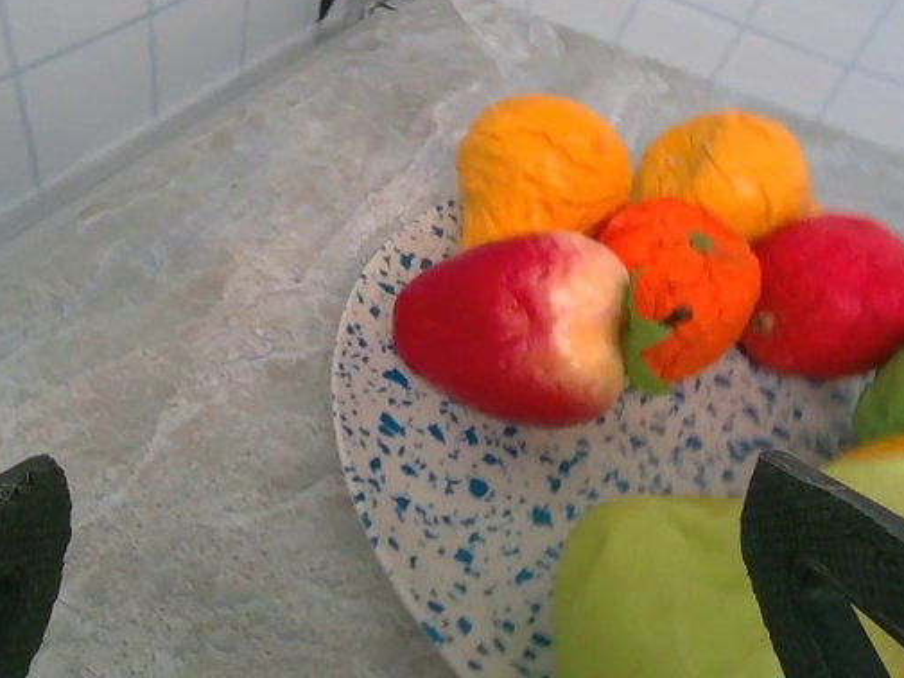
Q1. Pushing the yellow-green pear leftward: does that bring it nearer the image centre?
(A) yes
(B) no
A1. A

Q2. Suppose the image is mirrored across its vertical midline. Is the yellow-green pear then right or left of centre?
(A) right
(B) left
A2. B

